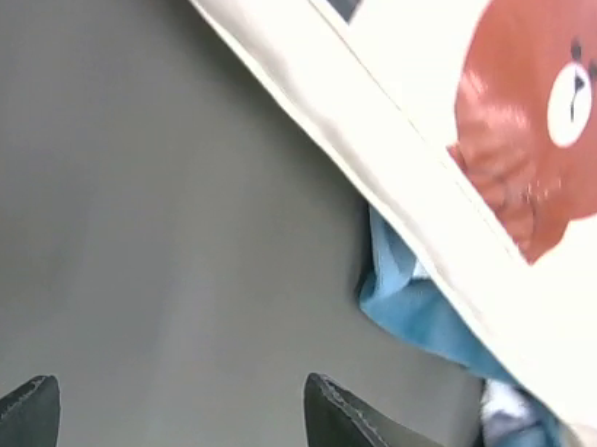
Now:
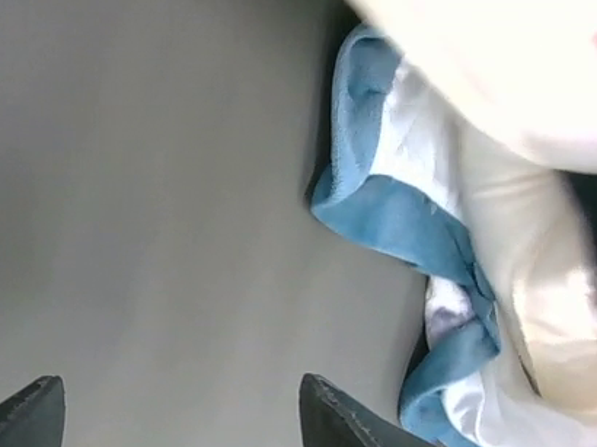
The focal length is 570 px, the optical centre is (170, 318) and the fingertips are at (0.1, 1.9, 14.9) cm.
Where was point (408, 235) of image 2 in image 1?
[457, 337]
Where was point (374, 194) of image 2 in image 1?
[421, 298]
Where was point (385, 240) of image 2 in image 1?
[434, 342]
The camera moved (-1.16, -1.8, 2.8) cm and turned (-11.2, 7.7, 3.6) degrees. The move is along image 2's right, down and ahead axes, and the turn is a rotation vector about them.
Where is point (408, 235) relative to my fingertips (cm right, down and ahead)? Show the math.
In image 1: (457, 337)
Lens distortion: small
With the camera's turn undone = (457, 337) rotated by (11.2, -7.7, -3.6) degrees = (367, 212)
Shift in x = 367 - 408 = -41 px
Pixels from centre = 367 - 170 = 197 px
Depth = (focal length * move right - pixels from centre * move ahead) / shift = (570 * (-1.16) - 197 * 2.8) / (-41) = (-661.2 - 551.6) / (-41) = -1212.8 / (-41) = 29.6 cm
Right of the camera: about 12.5 cm
Down from the camera: about -4.4 cm
Offset = (right, down, depth) - fingertips = (12.5, -4.4, 29.6) - (0.1, 1.9, 14.9) = (12.4, -6.3, 14.7) cm
Between the fingers? no
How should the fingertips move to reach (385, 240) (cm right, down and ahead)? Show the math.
In image 1: (434, 342)
Lens distortion: small
With the camera's turn undone = (434, 342) rotated by (11.2, -7.7, -3.6) degrees = (346, 218)
Shift in x = 346 - 385 = -39 px
Pixels from centre = 346 - 170 = 176 px
Depth = (focal length * move right - pixels from centre * move ahead) / shift = (570 * (-1.16) - 176 * 2.8) / (-39) = (-661.2 - 492.8) / (-39) = -1154 / (-39) = 29.6 cm
Right of the camera = (x - centre x) * depth / focal length = (385 - 170) * 29.6 / 570 = 11.2 cm
Down from the camera = (y - centre y) * depth / focal length = (240 - 318) * 29.6 / 570 = -4.1 cm
Offset = (right, down, depth) - fingertips = (11.2, -4.1, 29.6) - (0.1, 1.9, 14.9) = (11.1, -6.0, 14.7) cm
Between the fingers? no
